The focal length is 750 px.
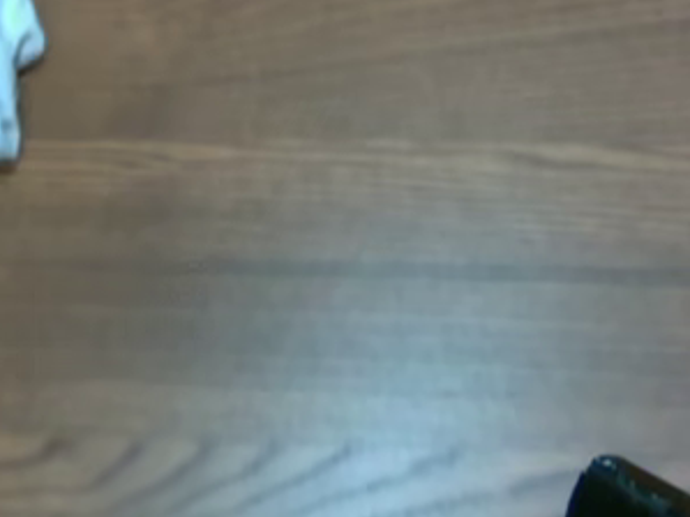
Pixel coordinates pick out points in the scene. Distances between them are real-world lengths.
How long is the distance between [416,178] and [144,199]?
14.5 centimetres

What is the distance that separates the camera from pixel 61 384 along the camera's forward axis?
1.111 ft

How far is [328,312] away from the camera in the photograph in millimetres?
370

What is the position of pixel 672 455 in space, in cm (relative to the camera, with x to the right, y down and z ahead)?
(14.2, 8.6, 36.3)

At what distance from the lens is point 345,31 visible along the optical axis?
44.6cm

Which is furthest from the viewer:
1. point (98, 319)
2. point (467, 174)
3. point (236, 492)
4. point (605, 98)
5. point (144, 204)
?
point (605, 98)

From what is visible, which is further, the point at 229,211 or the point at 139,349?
the point at 229,211

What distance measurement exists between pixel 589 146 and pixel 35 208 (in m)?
0.30

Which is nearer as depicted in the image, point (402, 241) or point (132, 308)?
point (132, 308)

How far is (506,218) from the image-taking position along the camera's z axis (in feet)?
1.33

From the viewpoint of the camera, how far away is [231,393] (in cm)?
34.8

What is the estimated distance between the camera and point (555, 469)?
35.3cm

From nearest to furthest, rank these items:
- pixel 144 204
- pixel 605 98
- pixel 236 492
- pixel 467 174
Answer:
pixel 236 492 < pixel 144 204 < pixel 467 174 < pixel 605 98

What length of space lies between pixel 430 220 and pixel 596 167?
9.7 centimetres

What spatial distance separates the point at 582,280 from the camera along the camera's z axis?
0.39 metres

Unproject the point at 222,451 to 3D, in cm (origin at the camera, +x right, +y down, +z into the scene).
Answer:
(-5.6, 8.6, 33.7)

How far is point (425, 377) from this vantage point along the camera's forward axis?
363 mm

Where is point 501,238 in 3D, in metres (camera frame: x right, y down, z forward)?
(0.077, -0.011, 0.399)

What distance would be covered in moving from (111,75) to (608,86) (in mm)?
283

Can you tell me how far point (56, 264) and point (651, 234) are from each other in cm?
30.3

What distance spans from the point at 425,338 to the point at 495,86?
0.521 feet

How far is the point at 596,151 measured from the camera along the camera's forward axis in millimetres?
428

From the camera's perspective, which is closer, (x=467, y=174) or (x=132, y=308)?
(x=132, y=308)
